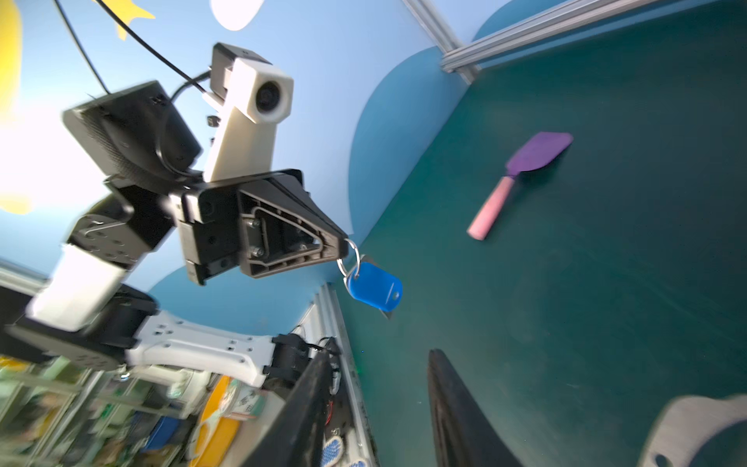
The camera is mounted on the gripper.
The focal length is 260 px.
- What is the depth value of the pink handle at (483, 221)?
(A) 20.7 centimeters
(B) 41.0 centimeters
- (B)
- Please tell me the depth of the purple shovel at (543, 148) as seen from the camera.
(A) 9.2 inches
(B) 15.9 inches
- (B)
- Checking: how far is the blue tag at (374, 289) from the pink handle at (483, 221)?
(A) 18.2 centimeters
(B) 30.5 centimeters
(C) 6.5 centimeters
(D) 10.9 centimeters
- (B)
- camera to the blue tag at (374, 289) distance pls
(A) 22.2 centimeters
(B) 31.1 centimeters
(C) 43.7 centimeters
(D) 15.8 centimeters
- (D)
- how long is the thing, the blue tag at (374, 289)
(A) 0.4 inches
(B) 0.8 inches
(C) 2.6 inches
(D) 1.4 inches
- (D)
